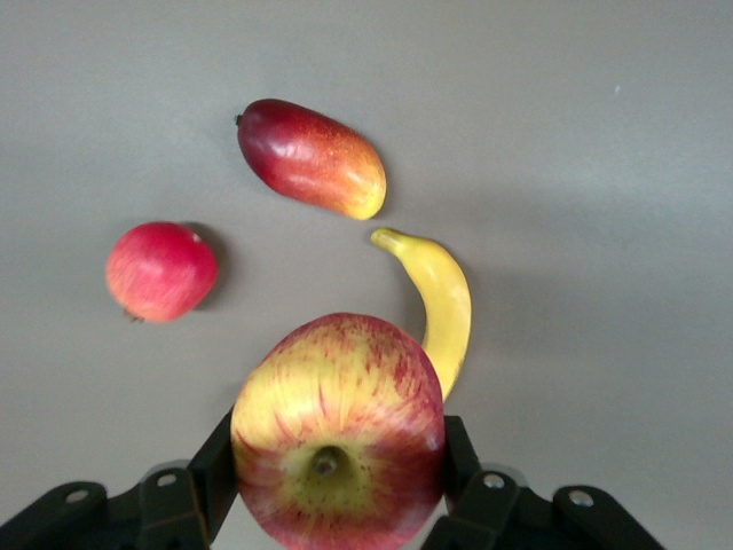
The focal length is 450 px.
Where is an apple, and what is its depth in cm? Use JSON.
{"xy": [339, 429], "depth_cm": 12.3}
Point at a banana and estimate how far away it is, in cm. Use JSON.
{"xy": [433, 269], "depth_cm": 34.9}
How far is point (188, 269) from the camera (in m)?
0.333
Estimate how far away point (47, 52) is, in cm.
35.4
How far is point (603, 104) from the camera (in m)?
0.348
